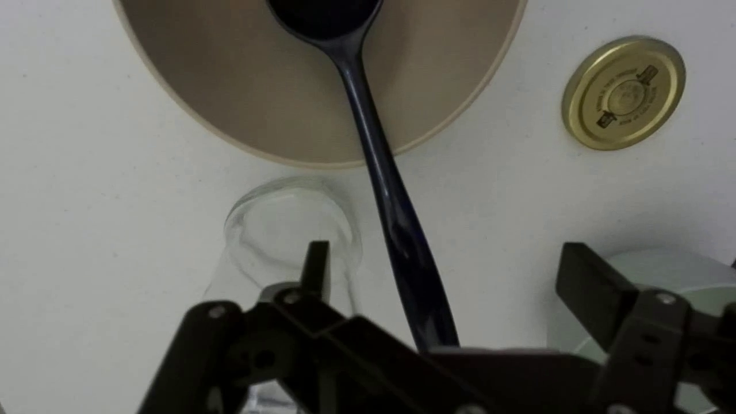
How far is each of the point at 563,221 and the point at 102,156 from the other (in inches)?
12.07

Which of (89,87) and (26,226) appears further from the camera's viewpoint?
(26,226)

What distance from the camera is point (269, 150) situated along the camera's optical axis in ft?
0.598

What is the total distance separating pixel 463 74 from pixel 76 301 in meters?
0.318

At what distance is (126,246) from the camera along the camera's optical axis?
0.955ft

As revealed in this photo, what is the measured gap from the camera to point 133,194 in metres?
0.270

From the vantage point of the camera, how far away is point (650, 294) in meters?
0.119

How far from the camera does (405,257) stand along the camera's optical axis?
172mm

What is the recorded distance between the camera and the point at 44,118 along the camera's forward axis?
242 millimetres

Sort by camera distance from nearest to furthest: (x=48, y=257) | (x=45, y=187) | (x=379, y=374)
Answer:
(x=379, y=374) < (x=45, y=187) < (x=48, y=257)

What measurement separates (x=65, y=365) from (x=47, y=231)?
0.139m

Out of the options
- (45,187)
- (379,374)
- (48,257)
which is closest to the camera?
(379,374)

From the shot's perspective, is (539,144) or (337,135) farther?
(539,144)

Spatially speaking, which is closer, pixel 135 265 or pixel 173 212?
pixel 173 212

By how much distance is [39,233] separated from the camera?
28.2cm

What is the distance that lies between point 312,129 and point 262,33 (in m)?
0.061

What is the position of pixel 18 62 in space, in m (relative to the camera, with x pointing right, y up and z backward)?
(-0.188, 0.079, -0.226)

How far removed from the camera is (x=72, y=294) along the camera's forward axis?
311 mm

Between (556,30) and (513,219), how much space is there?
0.409ft

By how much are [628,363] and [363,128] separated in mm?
127

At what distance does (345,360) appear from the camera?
3.42 inches

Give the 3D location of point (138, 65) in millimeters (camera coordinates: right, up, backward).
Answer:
(-126, 78, -229)

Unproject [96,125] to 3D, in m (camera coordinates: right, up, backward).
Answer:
(-0.159, 0.049, -0.246)
